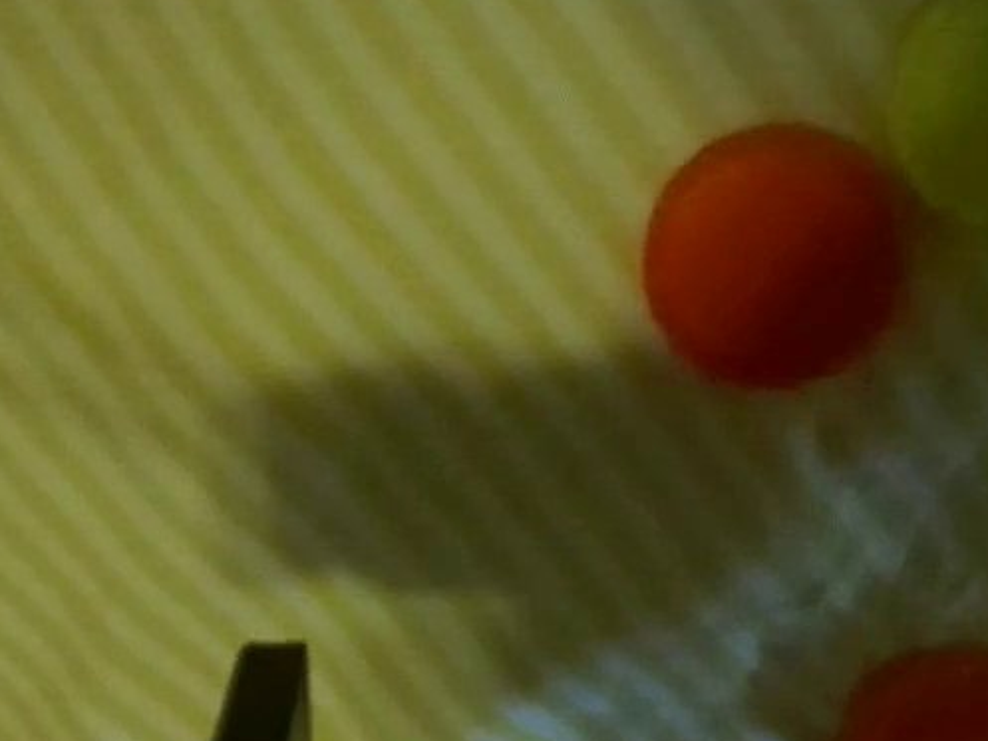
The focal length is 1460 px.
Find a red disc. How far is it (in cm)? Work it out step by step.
Pixel: (770, 253)
Edge pixels: (773, 126), (773, 388)
Span in pixels = 388 − 126 = 262 px
True span ≈ 3.2 cm
Distance = focal length × true span / span in pixels = 1460 × 3.2 / 262 = 17.8 cm
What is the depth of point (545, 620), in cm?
21.2
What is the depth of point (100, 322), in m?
0.201
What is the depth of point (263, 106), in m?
0.183
